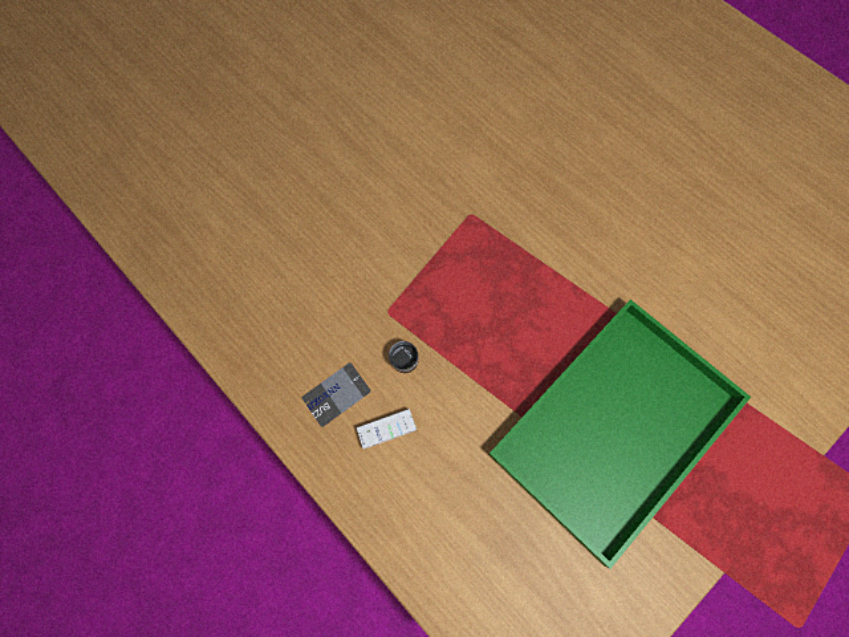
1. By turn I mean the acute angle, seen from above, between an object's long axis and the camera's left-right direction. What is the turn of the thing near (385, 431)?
19 degrees.
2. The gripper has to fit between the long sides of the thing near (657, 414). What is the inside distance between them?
188 millimeters.
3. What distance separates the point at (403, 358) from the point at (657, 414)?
358 millimeters.
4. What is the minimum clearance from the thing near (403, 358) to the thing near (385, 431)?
53 millimeters.
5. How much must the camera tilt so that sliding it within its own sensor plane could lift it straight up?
73 degrees.
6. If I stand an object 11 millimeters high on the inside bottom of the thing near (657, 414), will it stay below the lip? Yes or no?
Yes.
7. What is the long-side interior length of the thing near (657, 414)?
283 millimeters.
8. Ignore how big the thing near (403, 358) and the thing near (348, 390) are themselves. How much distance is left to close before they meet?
45 millimeters.
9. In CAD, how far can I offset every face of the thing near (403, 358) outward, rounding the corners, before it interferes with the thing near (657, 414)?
155 millimeters.
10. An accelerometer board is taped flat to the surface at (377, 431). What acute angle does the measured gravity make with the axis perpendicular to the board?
0 degrees.
